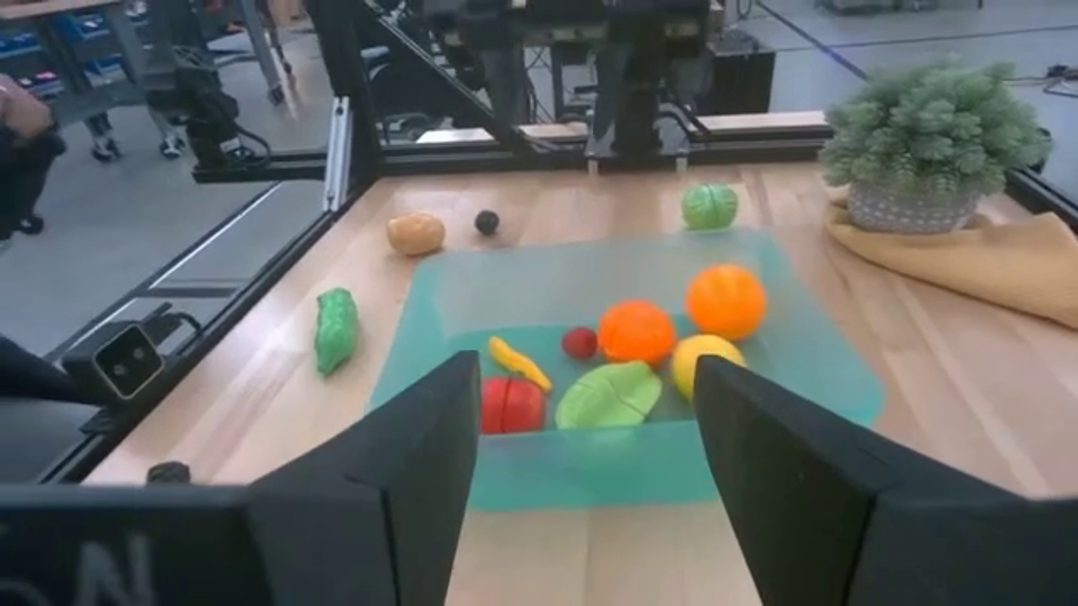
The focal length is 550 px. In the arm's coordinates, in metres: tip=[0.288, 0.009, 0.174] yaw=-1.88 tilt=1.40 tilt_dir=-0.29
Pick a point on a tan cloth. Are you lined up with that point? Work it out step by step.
Tan cloth: at (1004, 263)
Where the gripper would land, going straight down: below the picture
Offset right in the picture ≈ 0.324 m
Offset up in the picture ≈ 0.276 m
Picture right, in the arm's axes = (cos(yaw), sin(yaw)) = (cos(-1.88), sin(-1.88)) = (-0.304, -0.953)
Picture up, in the arm's axes = (-sin(yaw), cos(yaw)) = (0.953, -0.304)
Move = offset right · picture right + offset up · picture up = 0.324 · (-0.304, -0.953) + 0.276 · (0.953, -0.304) = (0.165, -0.393) m
Goal = tip + move = (0.288, 0.009) + (0.165, -0.393) = (0.453, -0.384) m
Distance to move = √(0.165² + (-0.393)²) = 0.426 m
Lined up (within 0.02 m)? 0.426 ≥ 0.02, so no
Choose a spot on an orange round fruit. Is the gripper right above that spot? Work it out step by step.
Orange round fruit: at (728, 297)
Where the gripper would land, going straight down: below the picture
Offset right in the picture ≈ 0.105 m
Offset up in the picture ≈ 0.232 m
Picture right, in the arm's axes = (cos(yaw), sin(yaw)) = (cos(-1.88), sin(-1.88)) = (-0.304, -0.953)
Picture up, in the arm's axes = (-sin(yaw), cos(yaw)) = (0.953, -0.304)
Move = offset right · picture right + offset up · picture up = 0.105 · (-0.304, -0.953) + 0.232 · (0.953, -0.304) = (0.189, -0.171) m
Goal = tip + move = (0.288, 0.009) + (0.189, -0.171) = (0.477, -0.162) m
Distance to move = √(0.189² + (-0.171)²) = 0.255 m
Lined up (within 0.02 m)? 0.255 ≥ 0.02, so no
